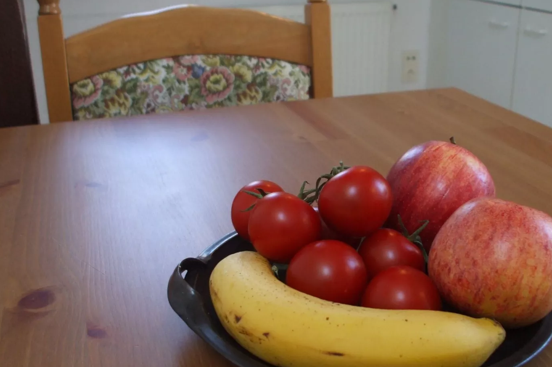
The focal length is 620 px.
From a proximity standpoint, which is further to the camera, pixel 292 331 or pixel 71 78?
pixel 71 78

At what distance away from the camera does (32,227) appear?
77 centimetres

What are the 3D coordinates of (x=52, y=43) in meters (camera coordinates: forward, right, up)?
(1.17, -0.41, 0.26)

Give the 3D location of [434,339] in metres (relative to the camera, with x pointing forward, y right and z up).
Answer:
(0.44, 0.11, -0.11)

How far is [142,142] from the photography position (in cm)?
106

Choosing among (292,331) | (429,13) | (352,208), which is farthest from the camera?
(429,13)

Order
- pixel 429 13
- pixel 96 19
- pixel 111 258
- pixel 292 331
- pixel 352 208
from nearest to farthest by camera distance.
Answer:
1. pixel 292 331
2. pixel 352 208
3. pixel 111 258
4. pixel 96 19
5. pixel 429 13

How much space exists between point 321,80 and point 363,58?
1.65 metres

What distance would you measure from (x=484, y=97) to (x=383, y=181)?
2535mm

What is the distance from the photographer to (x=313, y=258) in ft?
1.65

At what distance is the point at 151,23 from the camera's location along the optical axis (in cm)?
125

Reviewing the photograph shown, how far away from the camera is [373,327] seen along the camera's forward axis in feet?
1.45

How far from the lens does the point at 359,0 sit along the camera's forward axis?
2880mm

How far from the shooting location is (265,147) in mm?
1016

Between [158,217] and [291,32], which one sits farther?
[291,32]

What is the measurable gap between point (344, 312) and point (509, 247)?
137 mm

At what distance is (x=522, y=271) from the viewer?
47cm

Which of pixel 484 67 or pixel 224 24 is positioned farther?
pixel 484 67

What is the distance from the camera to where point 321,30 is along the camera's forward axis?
51.7 inches

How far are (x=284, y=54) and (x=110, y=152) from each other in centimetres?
49

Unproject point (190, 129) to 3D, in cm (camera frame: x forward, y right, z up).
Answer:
(112, -15, 10)

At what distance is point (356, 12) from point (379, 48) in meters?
0.23

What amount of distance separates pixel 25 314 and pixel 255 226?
238mm
